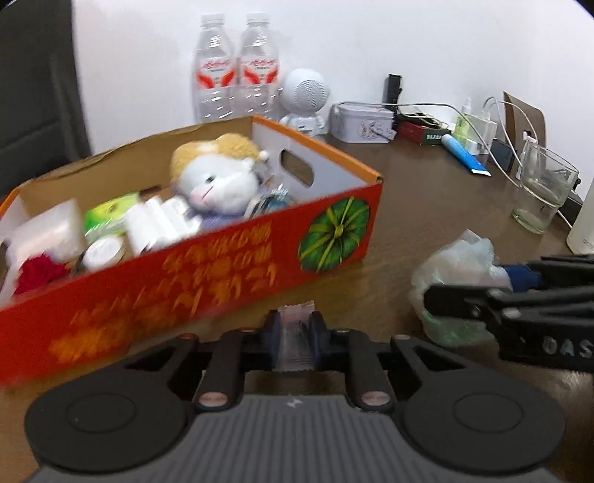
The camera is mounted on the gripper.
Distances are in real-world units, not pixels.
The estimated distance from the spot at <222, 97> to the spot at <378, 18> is 0.371 m.
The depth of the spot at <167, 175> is 0.306 m.
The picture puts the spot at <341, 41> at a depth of 0.408 m.
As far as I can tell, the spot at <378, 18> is 0.393 m from the camera.
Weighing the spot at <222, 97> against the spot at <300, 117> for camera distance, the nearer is the spot at <222, 97>.
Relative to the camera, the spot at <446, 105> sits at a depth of 0.562 m.
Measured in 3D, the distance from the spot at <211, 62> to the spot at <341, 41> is 0.263 m.
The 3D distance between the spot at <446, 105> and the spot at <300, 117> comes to 0.426 m.
